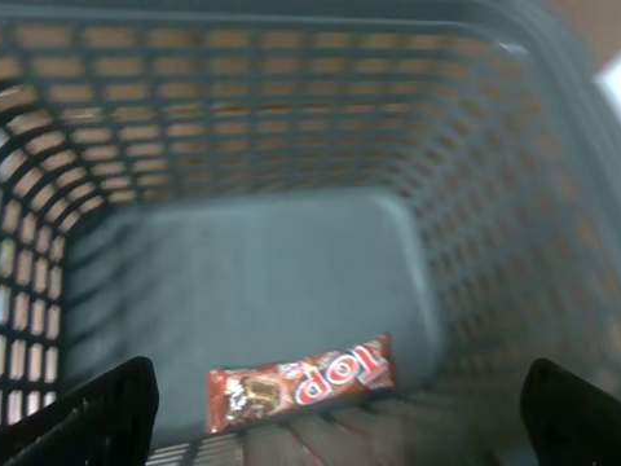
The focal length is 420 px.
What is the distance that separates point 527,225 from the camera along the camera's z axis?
1.007ft

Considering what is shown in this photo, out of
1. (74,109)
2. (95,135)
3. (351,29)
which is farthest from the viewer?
(95,135)

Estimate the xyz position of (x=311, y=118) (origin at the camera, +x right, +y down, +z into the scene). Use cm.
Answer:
(0.1, -9.6, 35.5)

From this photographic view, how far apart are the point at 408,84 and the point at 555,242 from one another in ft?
0.54

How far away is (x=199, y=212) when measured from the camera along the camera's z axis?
45.0 centimetres

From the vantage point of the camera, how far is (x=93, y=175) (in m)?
0.38

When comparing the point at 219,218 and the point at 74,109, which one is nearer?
the point at 74,109

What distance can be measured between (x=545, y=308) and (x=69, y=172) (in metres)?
0.40

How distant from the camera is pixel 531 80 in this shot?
29.0 cm

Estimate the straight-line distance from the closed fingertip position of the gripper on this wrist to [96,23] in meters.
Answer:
0.25

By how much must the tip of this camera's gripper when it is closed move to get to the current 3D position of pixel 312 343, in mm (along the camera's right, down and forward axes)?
(-3, 74, 316)

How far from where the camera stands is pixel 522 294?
1.036 feet

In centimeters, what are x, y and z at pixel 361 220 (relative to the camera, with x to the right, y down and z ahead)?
(5.8, -1.4, 47.2)

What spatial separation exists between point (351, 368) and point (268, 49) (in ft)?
0.93

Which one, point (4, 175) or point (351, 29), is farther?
point (4, 175)

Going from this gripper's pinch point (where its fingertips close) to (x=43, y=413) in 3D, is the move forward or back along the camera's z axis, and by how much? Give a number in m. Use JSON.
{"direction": "back", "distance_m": 0.021}

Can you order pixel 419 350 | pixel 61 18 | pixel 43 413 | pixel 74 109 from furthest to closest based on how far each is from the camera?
pixel 419 350 → pixel 74 109 → pixel 61 18 → pixel 43 413

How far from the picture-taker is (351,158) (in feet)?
1.37

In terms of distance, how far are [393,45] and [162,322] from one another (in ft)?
1.03

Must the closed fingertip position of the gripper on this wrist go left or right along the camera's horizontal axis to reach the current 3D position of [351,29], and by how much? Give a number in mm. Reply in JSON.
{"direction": "right", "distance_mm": 22}

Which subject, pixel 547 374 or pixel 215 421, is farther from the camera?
pixel 215 421

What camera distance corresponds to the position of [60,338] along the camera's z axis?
1.243ft

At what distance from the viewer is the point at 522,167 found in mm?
309

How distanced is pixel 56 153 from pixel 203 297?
0.576 feet

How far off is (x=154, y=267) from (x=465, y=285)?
30.1 centimetres

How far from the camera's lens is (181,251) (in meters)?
0.43

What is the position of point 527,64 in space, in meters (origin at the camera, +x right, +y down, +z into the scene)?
(0.155, -0.121, 0.289)
